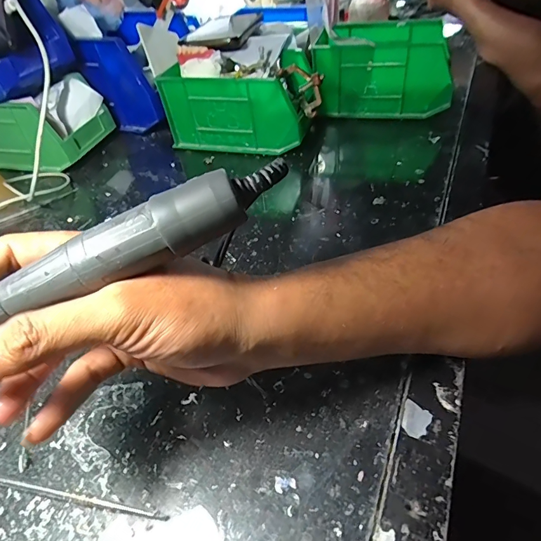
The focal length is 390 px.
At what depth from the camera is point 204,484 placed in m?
0.22

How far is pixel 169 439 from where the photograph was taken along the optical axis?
0.789 feet

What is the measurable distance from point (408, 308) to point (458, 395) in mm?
76

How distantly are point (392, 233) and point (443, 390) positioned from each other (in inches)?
5.96

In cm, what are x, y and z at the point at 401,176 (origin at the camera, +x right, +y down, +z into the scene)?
(13.7, -9.8, 41.0)

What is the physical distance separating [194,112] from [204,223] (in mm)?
350

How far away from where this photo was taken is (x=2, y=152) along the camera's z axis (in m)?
0.50

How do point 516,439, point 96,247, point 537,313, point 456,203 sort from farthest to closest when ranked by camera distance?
point 516,439
point 456,203
point 537,313
point 96,247

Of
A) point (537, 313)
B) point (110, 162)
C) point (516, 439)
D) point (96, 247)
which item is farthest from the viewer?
point (516, 439)

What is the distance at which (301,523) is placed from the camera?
203 mm

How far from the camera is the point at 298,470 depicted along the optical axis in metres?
0.22

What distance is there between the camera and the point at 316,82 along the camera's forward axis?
40.4 centimetres

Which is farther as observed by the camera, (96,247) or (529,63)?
(529,63)

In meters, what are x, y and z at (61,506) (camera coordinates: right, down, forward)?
(-0.117, 0.131, 0.219)

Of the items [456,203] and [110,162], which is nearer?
[456,203]

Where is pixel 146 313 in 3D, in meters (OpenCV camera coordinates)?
(-0.052, 0.018, 0.165)

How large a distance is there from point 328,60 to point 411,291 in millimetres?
369

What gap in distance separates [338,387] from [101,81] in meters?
0.49

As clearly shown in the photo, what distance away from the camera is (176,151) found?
1.654ft

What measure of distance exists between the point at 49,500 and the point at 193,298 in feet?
0.51

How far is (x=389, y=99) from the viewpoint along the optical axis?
483 millimetres

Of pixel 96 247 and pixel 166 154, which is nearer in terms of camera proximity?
pixel 96 247

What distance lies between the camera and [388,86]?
0.47 m
